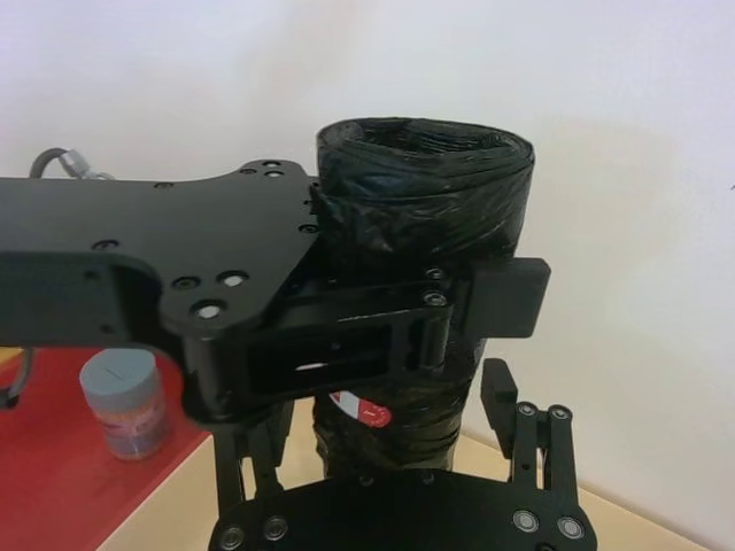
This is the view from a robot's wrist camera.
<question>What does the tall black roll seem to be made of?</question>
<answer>It seems to be made of thin, shiny plastic.</answer>
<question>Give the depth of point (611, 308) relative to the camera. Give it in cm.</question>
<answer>The camera is 23.2 centimeters from point (611, 308).</answer>
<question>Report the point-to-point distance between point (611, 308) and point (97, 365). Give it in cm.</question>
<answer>Just about 33.2 centimeters.</answer>
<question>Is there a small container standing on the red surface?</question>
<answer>Yes, a small container is standing on the red surface.</answer>
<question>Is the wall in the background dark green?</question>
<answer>No, the wall is a pale, whitish colour.</answer>
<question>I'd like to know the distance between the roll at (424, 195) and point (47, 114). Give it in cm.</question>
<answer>I get 45.2 centimeters.</answer>
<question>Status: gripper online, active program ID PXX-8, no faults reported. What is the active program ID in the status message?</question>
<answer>The active program ID is PXX-8.</answer>
